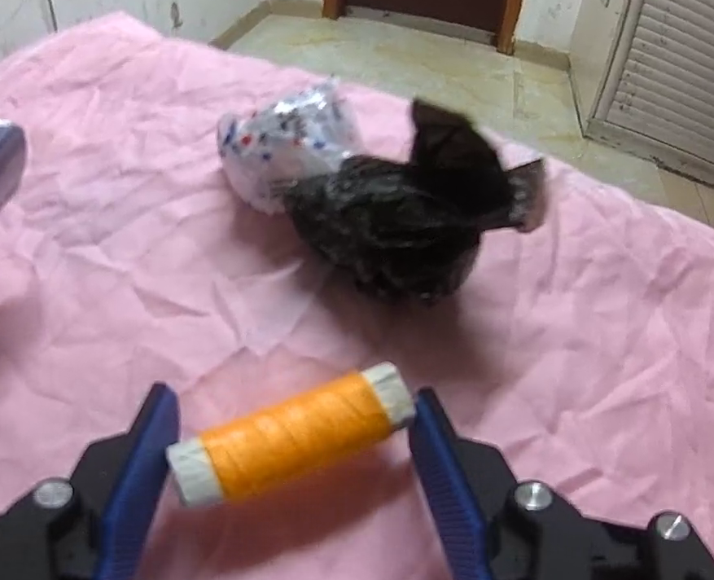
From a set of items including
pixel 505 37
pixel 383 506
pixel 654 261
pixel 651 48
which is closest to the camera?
pixel 383 506

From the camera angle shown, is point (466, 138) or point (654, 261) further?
point (654, 261)

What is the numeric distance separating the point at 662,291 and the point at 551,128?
1.715 meters

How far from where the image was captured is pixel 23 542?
56 millimetres

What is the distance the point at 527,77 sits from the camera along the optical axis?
6.265ft

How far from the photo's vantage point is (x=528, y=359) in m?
0.151

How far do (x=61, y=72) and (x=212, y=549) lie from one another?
0.274m

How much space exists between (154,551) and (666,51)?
5.978 ft

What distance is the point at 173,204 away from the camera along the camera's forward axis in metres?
0.180

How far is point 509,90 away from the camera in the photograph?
5.957 feet

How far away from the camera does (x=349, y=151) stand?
0.174 metres

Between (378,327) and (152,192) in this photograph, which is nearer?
(378,327)

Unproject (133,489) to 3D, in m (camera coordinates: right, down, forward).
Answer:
(-0.039, 0.037, 0.079)

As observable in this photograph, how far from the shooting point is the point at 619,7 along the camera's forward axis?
128.2cm

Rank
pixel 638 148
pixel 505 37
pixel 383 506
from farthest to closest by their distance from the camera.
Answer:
pixel 505 37 > pixel 638 148 > pixel 383 506

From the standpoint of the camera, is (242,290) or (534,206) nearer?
(534,206)

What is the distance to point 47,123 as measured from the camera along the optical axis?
21.2 cm

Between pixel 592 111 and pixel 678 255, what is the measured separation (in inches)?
66.53

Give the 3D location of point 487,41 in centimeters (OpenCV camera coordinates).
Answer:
(63.3, -113.5, 207.0)

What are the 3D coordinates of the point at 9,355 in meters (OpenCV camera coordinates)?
(-0.111, 0.022, 0.133)

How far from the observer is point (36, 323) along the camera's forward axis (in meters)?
0.142

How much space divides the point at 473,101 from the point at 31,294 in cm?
180.5

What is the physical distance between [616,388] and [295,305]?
0.355 ft
